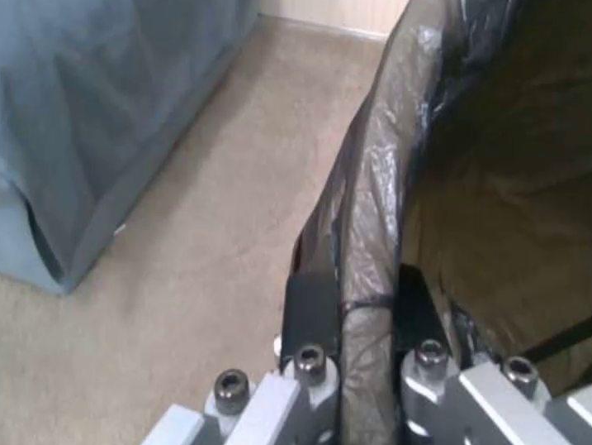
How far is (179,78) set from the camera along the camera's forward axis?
69.1 cm

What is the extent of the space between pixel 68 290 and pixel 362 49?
2.567 ft

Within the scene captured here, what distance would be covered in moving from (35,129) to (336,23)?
2.712ft

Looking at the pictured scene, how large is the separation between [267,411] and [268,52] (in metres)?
1.012

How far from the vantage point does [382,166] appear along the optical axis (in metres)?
0.115

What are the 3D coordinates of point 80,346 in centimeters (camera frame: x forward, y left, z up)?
(59.2, 31.0, -13.4)

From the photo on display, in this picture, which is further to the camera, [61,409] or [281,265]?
[281,265]

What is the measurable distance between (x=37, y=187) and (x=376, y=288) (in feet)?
1.479

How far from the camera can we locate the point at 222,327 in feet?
1.990

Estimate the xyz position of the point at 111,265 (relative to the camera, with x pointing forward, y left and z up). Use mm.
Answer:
(674, 300, -53)

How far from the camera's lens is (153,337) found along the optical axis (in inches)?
23.61

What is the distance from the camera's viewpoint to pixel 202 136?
84.4 cm

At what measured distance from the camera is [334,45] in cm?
105.4

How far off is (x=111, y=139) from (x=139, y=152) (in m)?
0.079

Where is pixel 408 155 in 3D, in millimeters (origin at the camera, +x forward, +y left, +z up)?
(115, -32, 14)

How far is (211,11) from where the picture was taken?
75.7 centimetres

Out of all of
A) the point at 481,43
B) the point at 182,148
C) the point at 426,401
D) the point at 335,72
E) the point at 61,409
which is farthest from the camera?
the point at 335,72

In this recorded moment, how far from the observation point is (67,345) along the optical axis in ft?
1.941

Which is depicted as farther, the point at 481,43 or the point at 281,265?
the point at 281,265

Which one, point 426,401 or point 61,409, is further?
point 61,409

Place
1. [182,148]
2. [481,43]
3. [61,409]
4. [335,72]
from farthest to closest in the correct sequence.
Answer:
[335,72], [182,148], [61,409], [481,43]

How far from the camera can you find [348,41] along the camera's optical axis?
1.067 meters

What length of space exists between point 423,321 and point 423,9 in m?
0.071
